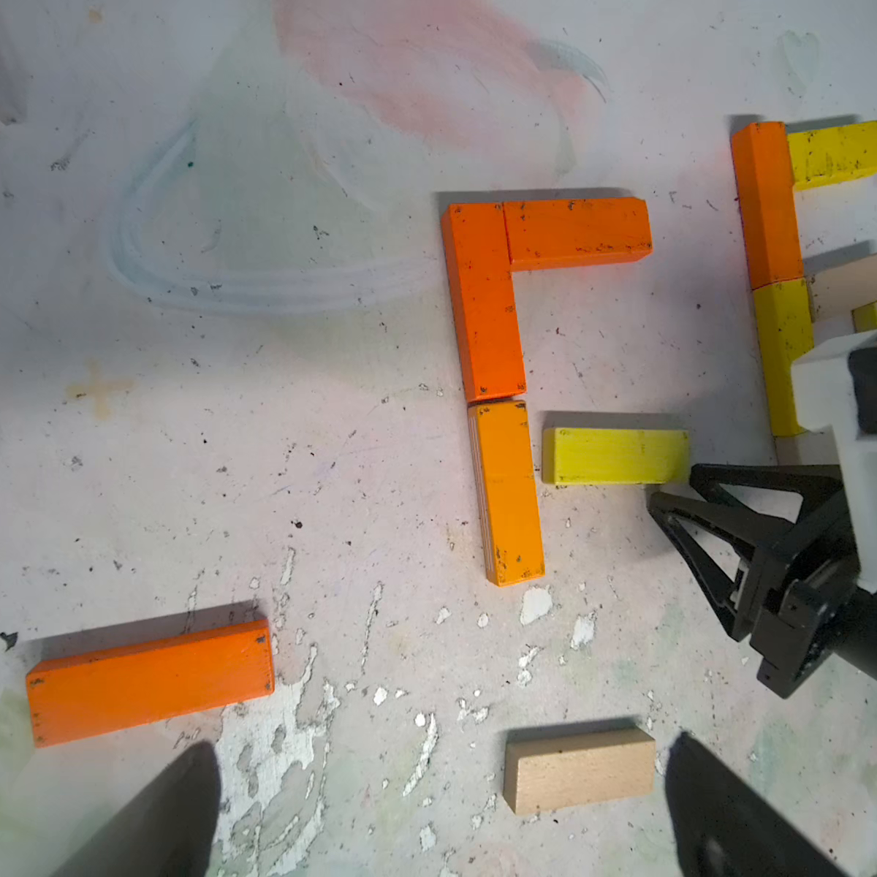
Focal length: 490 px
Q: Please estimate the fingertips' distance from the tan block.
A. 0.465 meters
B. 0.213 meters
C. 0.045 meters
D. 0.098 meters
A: B
